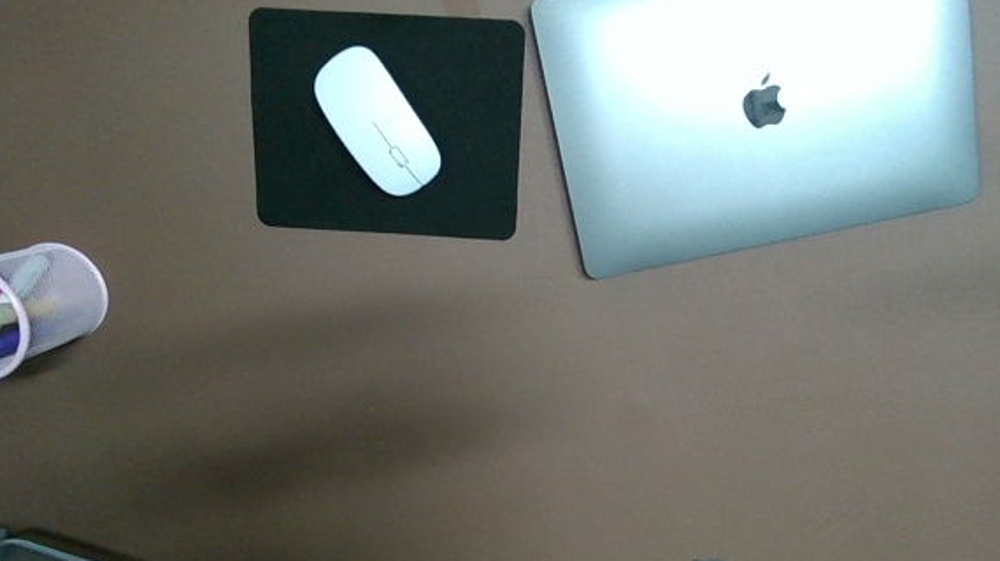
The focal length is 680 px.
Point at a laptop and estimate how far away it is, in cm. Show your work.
Position in the image: (771, 92)
Endpoints: (557, 133), (971, 47)
Apparent size = √((971 - 557)² + (133 - 47)²) = 423 px
Real size ≈ 30.3 cm
Depth = focal length × real size / apparent size = 680 × 30.3 / 423 = 48.7 cm
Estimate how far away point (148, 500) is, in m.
0.607
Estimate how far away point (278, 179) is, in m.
0.530
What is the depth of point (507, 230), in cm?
53.4
